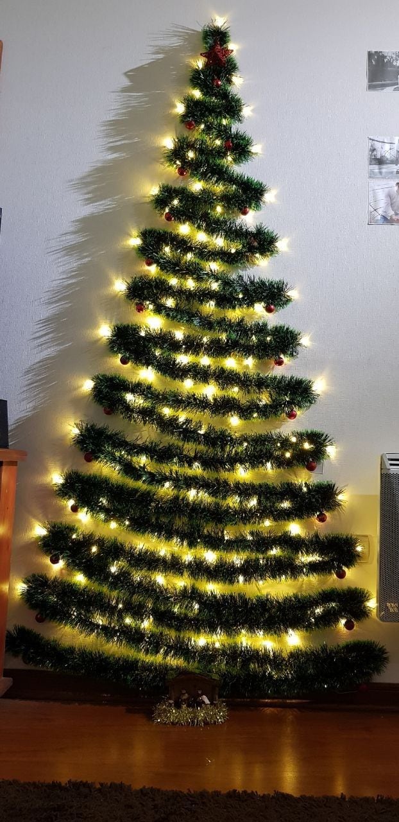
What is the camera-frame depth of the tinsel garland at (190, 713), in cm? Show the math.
Opposite edges: (152, 714), (227, 715)
Actual span across the line of sight ≈ 24.8 cm
Span in the image = √((227 - 152)² + (715 - 714)²) = 75 px
Focal length ≈ 620 px
Depth = focal length · actual span / span in the image = 620 · 24.8 / 75 = 205.0 cm
